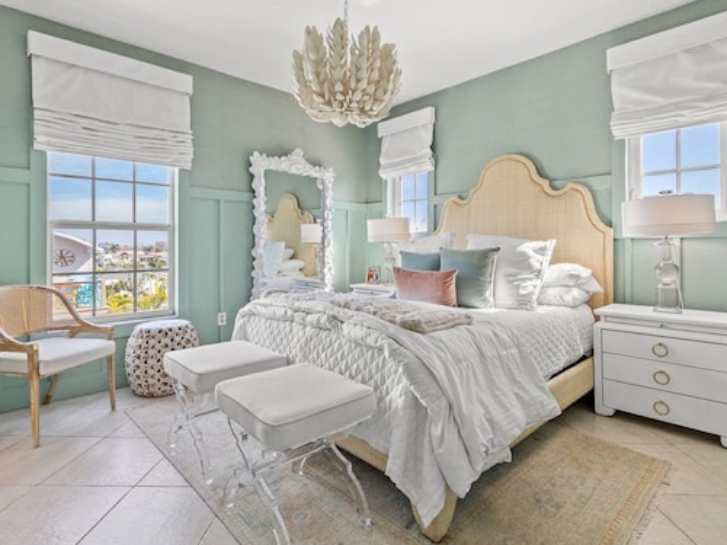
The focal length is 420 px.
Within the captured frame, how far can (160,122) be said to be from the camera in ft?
11.1

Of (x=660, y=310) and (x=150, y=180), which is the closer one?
(x=660, y=310)

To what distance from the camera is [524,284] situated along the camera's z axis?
2.84 m

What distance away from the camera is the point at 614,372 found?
2.59 metres

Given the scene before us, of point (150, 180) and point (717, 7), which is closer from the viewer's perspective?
point (717, 7)

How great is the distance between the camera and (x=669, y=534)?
161 cm

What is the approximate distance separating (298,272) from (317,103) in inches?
89.3

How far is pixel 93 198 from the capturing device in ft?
10.5

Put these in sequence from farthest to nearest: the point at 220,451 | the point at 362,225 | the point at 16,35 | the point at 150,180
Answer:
the point at 362,225
the point at 150,180
the point at 16,35
the point at 220,451

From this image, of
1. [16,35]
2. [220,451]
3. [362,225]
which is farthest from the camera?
[362,225]

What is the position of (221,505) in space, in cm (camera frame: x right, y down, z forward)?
(-60, 99, 180)

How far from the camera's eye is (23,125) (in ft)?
9.41

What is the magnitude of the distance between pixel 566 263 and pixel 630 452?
1398 mm

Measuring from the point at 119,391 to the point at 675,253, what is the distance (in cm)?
409

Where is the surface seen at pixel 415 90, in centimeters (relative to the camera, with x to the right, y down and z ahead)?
(53, -184, 418)

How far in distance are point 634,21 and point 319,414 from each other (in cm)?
339

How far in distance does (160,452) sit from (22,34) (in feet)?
9.54

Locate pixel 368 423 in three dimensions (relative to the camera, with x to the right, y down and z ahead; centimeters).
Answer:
(2, 64, 179)

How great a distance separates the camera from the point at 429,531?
5.11 ft

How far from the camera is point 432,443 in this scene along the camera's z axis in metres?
1.56

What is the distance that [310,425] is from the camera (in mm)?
1458

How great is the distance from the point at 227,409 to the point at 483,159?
3170 millimetres
